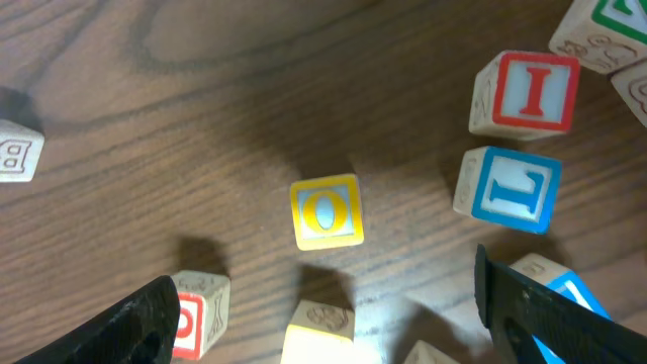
The sideways and vertical offset from the gripper's axis to the pale block at pixel column 21, row 141 is 0.171 meters to the left and 0.015 meters up.
Relative to where the gripper currently aims, the cube at pixel column 527, row 82 lies 0.083 meters to the right and 0.053 meters up.
Depth-wise, along the approach, the pale block at pixel column 21, row 141 lies in front of the fingers by 0.105 meters.
Moving straight along its axis, the tool tip reaches the level of the cube at pixel column 527, row 82 after 0.064 meters.
